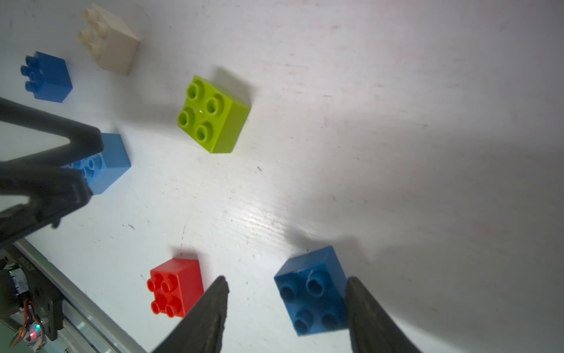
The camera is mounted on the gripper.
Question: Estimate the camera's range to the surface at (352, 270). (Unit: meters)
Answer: ~0.11 meters.

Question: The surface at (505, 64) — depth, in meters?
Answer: ~0.08 meters.

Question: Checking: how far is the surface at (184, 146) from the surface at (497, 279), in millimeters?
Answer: ~191 millimeters.

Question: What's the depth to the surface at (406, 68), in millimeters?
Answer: ~91 millimeters.

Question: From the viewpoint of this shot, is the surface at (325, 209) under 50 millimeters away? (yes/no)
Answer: No.

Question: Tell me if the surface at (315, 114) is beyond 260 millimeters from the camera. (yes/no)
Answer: No.

